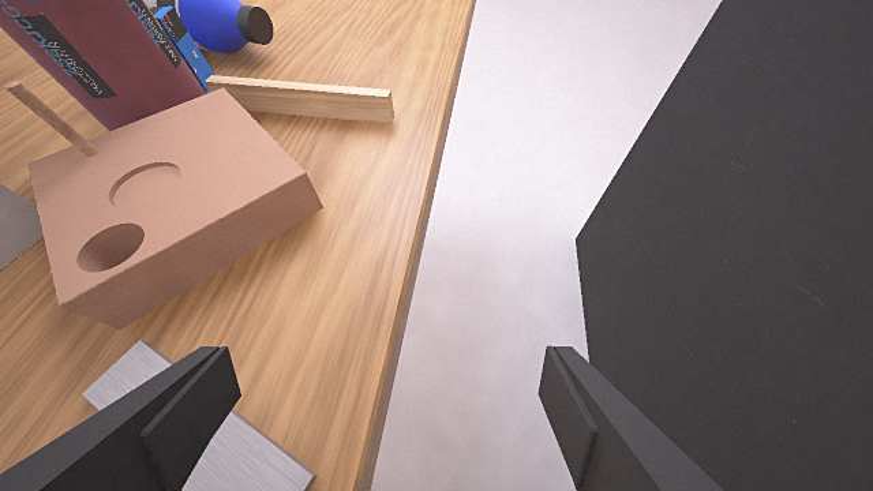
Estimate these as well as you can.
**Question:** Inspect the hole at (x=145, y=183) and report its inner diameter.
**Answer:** approx. 37 mm

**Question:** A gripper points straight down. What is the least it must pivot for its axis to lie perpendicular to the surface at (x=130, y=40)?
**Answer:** approx. 90 deg

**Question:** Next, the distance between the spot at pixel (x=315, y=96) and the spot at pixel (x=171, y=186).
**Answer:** approx. 121 mm

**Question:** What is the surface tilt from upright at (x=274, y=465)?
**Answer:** approx. 90 deg

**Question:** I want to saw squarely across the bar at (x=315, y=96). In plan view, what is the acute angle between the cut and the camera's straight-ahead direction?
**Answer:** approx. 11 deg

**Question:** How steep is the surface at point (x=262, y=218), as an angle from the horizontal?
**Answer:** approx. 90 deg

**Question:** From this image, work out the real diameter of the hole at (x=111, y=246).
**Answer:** approx. 29 mm

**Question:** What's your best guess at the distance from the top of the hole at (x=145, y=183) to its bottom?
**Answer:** approx. 3 mm

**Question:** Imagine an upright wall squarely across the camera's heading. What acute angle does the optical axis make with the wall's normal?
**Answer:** approx. 56 deg

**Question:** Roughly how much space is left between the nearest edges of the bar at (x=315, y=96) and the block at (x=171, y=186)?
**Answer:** approx. 18 mm

